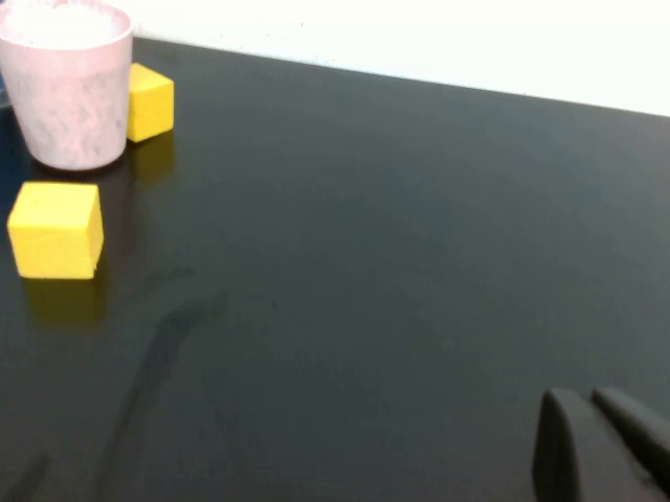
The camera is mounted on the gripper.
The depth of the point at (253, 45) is 61 cm.
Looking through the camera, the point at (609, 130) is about 60 cm away.
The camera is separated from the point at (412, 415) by 31 cm.
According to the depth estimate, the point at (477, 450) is 30 cm from the camera.
